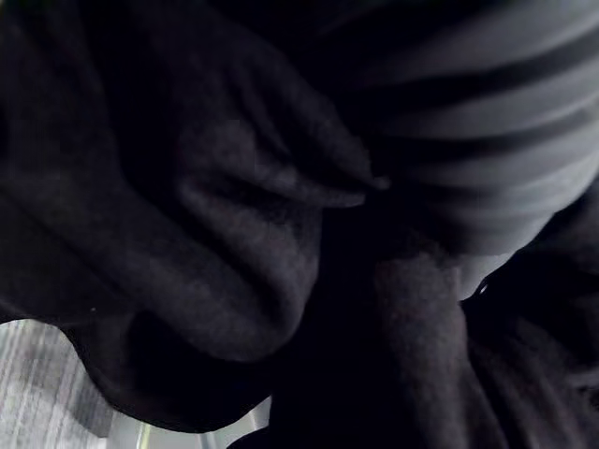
Input: Give the depth of the spot at pixel (476, 111) relative to the camera. Measure in cm. Number only.
Output: 7.9
Input: Give the depth of the spot at pixel (568, 37) relative to the camera. Measure in cm. Number only.
Output: 6.6
Input: Give the depth of the spot at pixel (505, 14) relative to the camera. Measure in cm. Number only.
Output: 6.5
